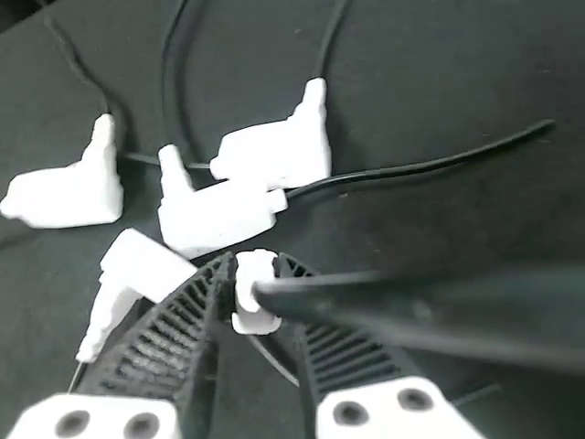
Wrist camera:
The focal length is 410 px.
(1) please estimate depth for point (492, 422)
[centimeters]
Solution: 15.6 cm
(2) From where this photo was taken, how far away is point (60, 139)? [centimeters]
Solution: 26.0 cm
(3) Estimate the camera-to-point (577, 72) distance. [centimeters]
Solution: 19.3 cm
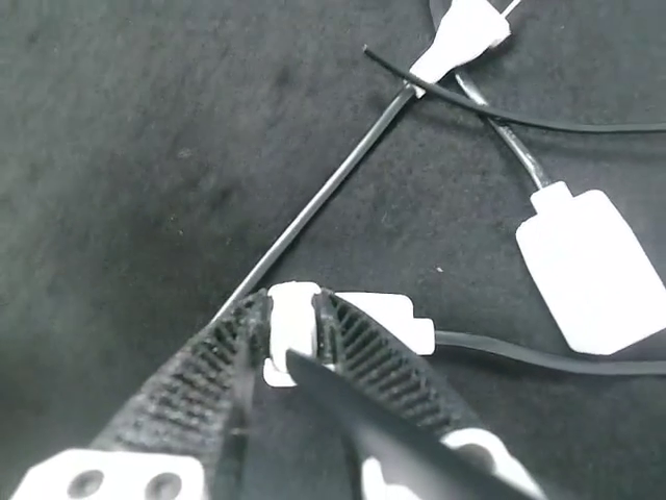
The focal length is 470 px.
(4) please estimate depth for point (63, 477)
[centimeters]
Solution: 7.0 cm
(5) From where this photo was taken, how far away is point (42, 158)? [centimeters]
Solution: 18.5 cm
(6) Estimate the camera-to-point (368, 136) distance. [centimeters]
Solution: 17.9 cm
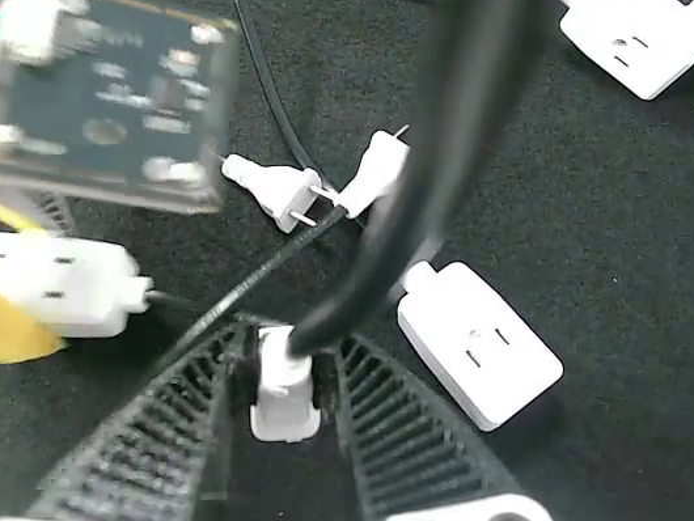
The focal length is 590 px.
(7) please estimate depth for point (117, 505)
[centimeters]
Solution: 8.0 cm
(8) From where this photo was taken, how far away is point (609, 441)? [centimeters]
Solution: 18.8 cm
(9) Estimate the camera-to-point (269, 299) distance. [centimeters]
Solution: 21.2 cm
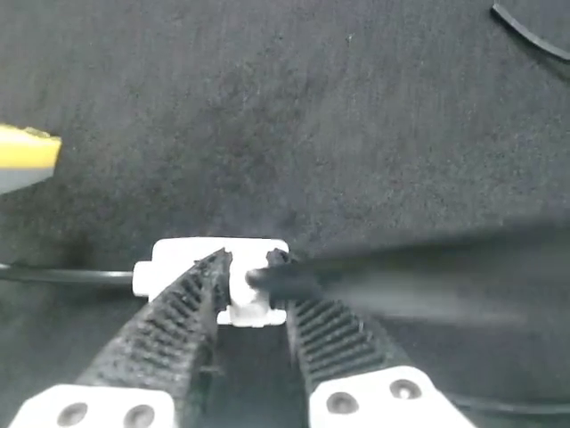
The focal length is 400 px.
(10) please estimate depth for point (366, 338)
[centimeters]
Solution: 9.0 cm
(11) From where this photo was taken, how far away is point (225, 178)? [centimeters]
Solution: 16.8 cm
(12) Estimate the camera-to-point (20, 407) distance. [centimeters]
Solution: 14.4 cm
